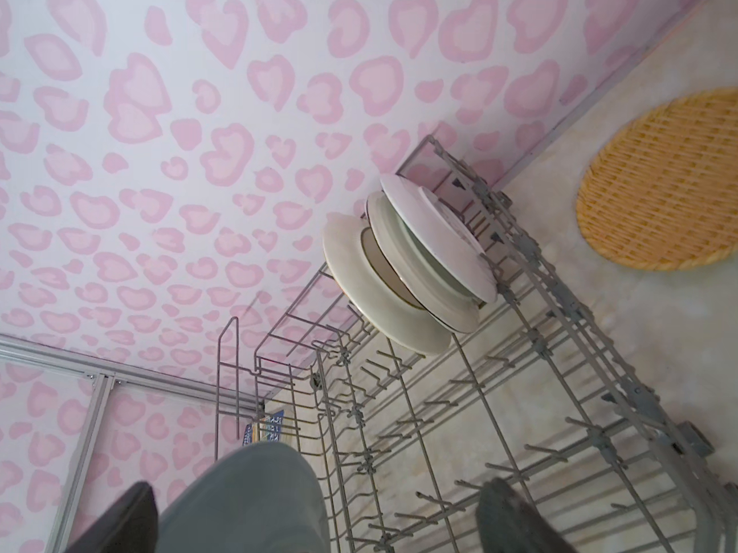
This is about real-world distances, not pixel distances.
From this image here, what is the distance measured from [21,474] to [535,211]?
3.178ft

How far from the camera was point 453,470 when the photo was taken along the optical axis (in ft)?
1.680

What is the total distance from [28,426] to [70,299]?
0.252 m

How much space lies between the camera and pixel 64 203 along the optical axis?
53.8cm

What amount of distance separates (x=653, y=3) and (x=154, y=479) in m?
1.107

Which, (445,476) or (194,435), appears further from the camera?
(194,435)

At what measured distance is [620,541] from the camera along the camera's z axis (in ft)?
1.246

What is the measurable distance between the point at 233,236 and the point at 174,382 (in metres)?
0.466

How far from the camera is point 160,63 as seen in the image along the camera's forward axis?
17.55 inches

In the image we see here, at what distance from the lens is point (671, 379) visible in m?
0.398

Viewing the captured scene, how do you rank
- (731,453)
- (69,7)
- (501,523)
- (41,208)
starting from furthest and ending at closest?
(41,208) → (69,7) → (731,453) → (501,523)

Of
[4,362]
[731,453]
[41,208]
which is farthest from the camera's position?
[4,362]

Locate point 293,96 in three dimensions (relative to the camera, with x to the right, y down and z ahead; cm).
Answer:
(-10.4, -22.4, 50.4)

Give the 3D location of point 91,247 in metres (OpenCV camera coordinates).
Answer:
(-0.482, -0.048, 0.600)

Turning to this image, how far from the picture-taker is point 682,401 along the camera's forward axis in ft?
1.269

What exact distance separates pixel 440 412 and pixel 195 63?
0.523 m

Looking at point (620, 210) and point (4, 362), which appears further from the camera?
point (4, 362)

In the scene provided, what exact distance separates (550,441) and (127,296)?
722mm

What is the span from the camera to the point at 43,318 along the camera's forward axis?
0.684 m

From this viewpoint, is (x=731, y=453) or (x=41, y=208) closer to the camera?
(x=731, y=453)

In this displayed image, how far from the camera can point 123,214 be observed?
572 mm

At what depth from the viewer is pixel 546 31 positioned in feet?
1.686

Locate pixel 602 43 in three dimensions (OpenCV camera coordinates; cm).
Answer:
(28.7, -27.5, 53.9)
